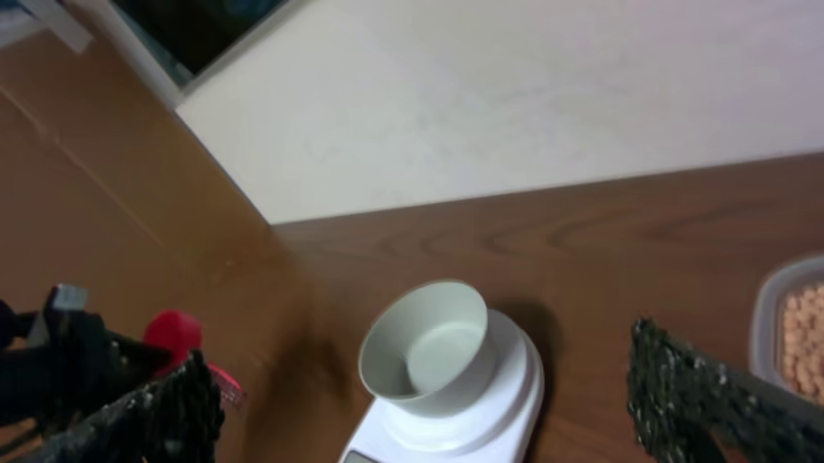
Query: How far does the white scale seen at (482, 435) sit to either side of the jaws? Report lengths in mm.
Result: right 54 mm
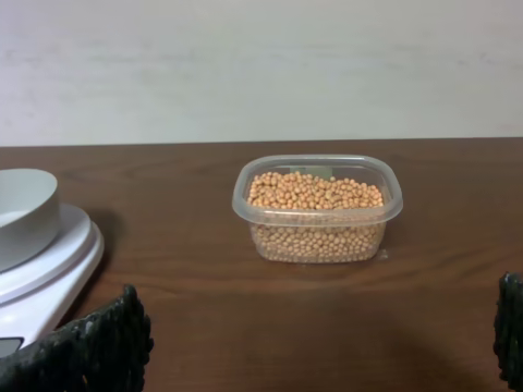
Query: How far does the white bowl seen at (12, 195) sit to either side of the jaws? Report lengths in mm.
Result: left 298 mm
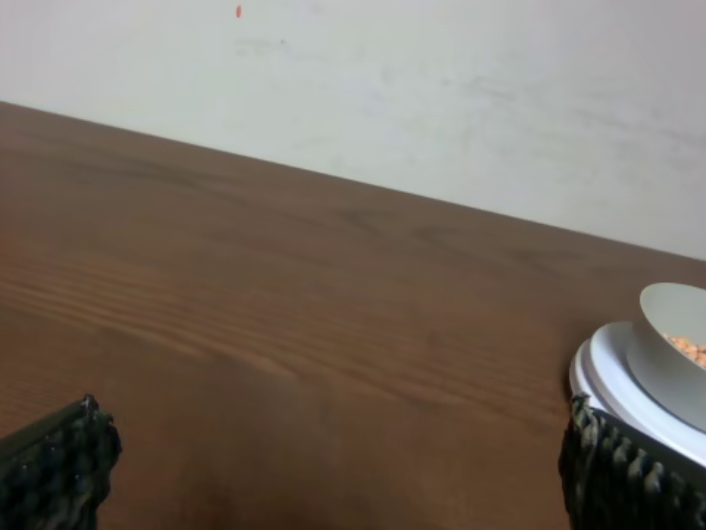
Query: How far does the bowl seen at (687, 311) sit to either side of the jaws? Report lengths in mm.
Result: right 256 mm
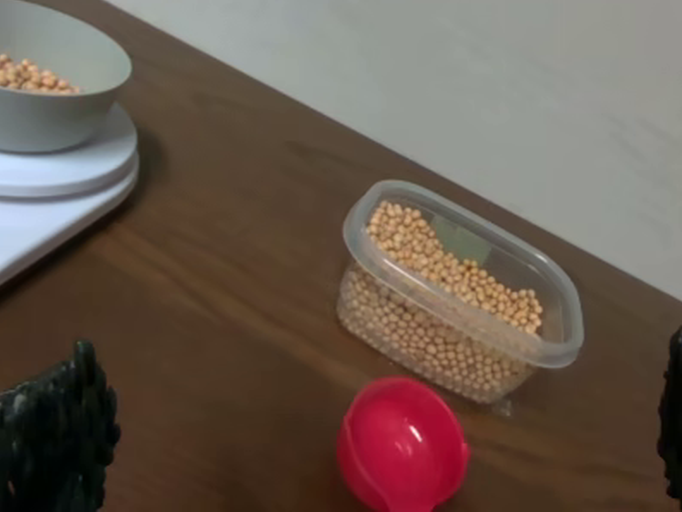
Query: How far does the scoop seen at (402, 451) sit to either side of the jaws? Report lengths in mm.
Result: right 13 mm
